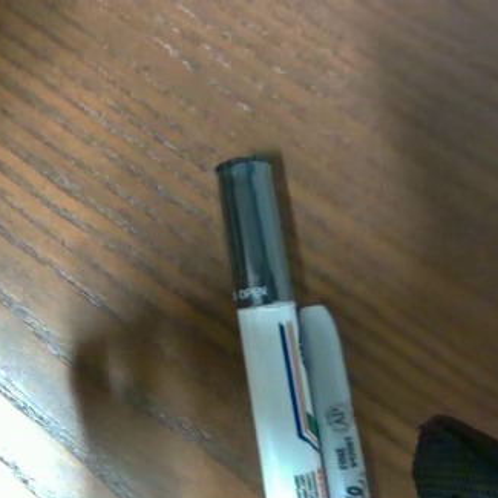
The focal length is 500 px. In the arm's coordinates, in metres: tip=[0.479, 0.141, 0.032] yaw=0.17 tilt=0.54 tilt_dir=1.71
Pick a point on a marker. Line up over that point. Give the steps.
Marker: at (285, 423)
Where the gripper would land: (175, 417)
Gap right in the image ≈ 0.027 m
Gap up in the image ≈ 0.002 m
Image right, in the arm's axes = (cos(yaw), sin(yaw)) = (cos(0.17), sin(0.17)) = (0.986, 0.169)
Image up, in the arm's axes = (-sin(yaw), cos(yaw)) = (-0.169, 0.986)
Move = gap right × image right + gap up × image up = 0.027 × (0.986, 0.169) + 0.002 × (-0.169, 0.986) = (0.026, 0.007) m
Target = tip + move = (0.479, 0.141) + (0.026, 0.007) = (0.505, 0.148) m
Length of the move = √(0.026² + 0.007²) = 0.027 m
Lined up to begin with (within 0.02 m)? 0.027 ≥ 0.02, so no
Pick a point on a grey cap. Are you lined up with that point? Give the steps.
Grey cap: at (252, 215)
Where the gripper would land: (175, 417)
Gap right in the image ≈ 0.019 m
Gap up in the image ≈ 0.053 m
Image right, in the arm's axes = (cos(yaw), sin(yaw)) = (cos(0.17), sin(0.17)) = (0.986, 0.169)
Image up, in the arm's axes = (-sin(yaw), cos(yaw)) = (-0.169, 0.986)
Move = gap right × image right + gap up × image up = 0.019 × (0.986, 0.169) + 0.053 × (-0.169, 0.986) = (0.010, 0.055) m
Target = tip + move = (0.479, 0.141) + (0.010, 0.055) = (0.489, 0.196) m
Length of the move = √(0.010² + 0.055²) = 0.056 m
Lined up (within 0.02 m)? 0.056 ≥ 0.02, so no
